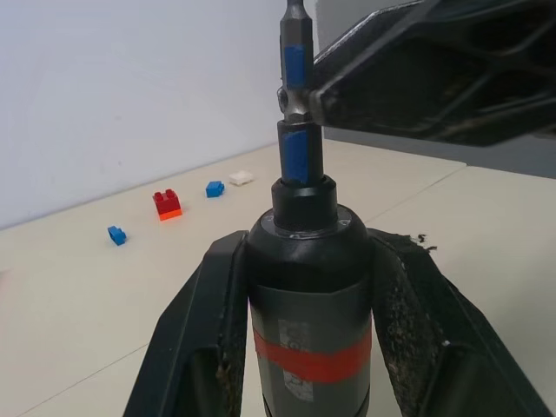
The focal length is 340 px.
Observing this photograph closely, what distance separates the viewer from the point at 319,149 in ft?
0.26

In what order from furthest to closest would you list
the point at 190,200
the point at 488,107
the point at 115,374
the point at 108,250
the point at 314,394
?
1. the point at 190,200
2. the point at 108,250
3. the point at 115,374
4. the point at 314,394
5. the point at 488,107

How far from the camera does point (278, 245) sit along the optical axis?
0.08 meters

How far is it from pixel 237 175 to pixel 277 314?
1.727 feet

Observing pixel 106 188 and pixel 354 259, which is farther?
pixel 106 188

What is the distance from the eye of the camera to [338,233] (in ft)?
0.27

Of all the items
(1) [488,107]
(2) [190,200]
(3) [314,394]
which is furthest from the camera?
(2) [190,200]

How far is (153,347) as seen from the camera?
6.1 centimetres

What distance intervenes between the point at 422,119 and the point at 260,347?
0.07 metres

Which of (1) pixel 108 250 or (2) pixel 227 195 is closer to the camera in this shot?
(1) pixel 108 250

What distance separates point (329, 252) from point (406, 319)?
0.02 metres

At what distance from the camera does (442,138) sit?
6.6 cm

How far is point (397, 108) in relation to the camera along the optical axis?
0.210 feet

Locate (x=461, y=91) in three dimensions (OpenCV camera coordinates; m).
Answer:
(0.034, -0.022, 0.063)

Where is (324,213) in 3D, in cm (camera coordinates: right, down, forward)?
(1.1, 0.1, 8.1)

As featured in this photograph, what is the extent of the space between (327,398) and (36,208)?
0.64 m

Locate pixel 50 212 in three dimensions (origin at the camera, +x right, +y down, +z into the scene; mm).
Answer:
(-389, 4, 582)

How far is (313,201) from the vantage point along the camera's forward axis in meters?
0.08

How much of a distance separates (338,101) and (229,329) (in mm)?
49

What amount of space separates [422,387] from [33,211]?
667 millimetres

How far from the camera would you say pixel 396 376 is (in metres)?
0.07

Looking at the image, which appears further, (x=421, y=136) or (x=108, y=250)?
(x=108, y=250)

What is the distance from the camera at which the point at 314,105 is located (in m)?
0.07
